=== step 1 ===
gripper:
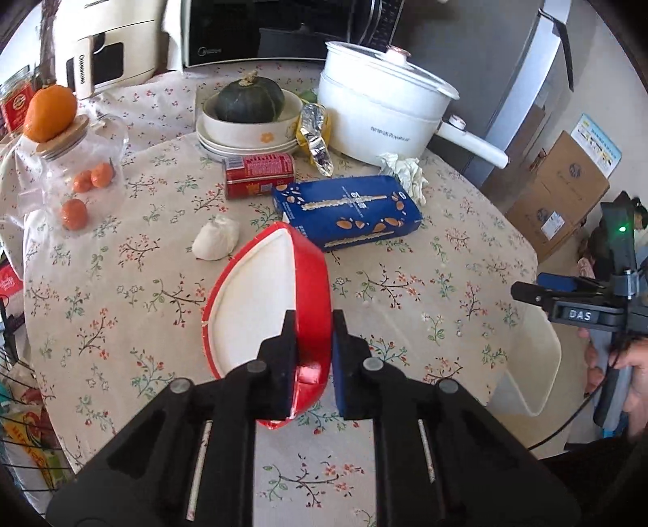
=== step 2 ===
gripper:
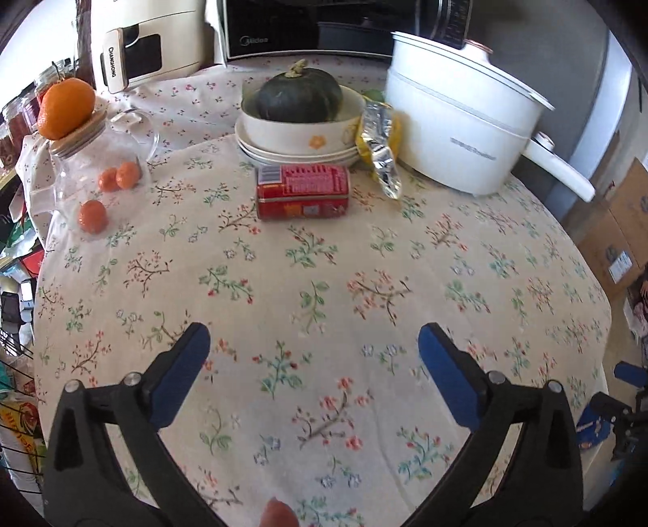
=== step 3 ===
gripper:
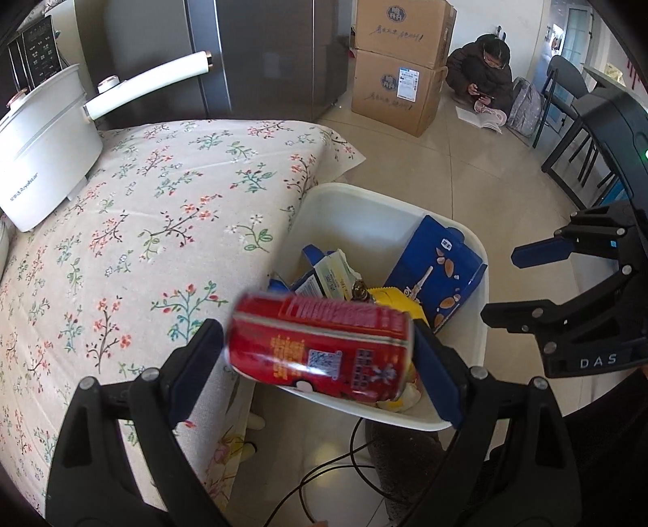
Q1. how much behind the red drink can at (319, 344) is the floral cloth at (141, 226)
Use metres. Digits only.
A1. 0.088

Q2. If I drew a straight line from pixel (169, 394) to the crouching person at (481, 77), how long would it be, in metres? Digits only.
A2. 1.967

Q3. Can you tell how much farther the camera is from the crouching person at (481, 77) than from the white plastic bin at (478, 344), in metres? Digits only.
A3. 0.867

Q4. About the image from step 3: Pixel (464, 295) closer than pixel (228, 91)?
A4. yes

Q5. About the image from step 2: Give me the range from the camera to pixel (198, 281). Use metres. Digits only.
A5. 0.196

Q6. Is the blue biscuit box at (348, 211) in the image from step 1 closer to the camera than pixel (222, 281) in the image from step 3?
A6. no

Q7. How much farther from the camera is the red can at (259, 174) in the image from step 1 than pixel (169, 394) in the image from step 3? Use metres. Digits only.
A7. 0.207

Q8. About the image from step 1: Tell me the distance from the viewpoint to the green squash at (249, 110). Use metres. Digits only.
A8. 0.275

